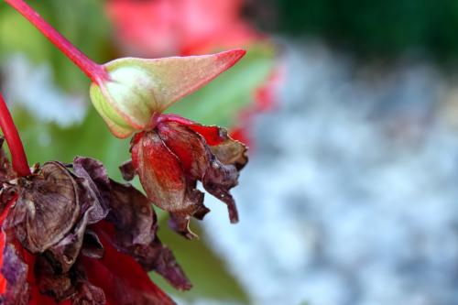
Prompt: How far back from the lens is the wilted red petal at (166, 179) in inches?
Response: 10.0

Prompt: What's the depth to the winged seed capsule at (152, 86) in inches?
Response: 9.5

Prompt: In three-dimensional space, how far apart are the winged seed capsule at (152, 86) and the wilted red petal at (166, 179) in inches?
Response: 0.8

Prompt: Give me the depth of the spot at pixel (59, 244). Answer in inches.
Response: 9.9

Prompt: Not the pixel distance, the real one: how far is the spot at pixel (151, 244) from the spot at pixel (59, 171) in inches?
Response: 1.1

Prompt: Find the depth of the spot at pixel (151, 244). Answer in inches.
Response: 10.9

